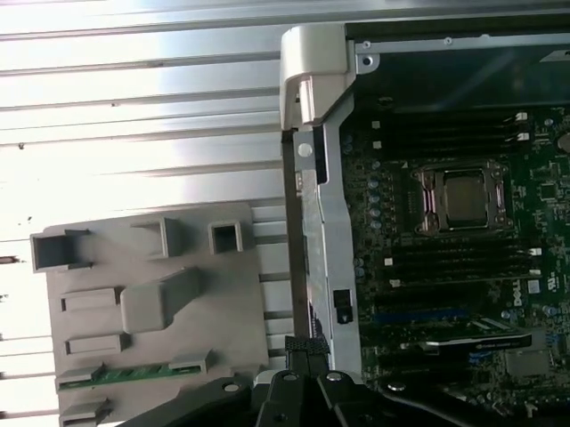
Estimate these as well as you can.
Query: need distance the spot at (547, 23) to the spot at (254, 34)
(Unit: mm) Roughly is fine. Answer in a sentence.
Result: The spot at (547, 23) and the spot at (254, 34) are 266 millimeters apart.
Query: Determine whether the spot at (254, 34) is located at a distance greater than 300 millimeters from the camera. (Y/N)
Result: Y
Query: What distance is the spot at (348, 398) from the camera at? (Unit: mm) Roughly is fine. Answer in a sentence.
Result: Seen from the camera, the spot at (348, 398) lies at a depth of 100 millimeters.
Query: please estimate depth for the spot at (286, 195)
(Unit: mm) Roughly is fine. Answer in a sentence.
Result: The spot at (286, 195) lies at roughly 357 millimeters from the camera.
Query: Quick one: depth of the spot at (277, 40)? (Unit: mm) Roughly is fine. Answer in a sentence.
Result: The distance from the camera to the spot at (277, 40) is 380 millimeters.
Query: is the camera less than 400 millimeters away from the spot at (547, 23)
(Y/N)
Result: Y
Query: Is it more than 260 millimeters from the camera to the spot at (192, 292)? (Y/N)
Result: Y
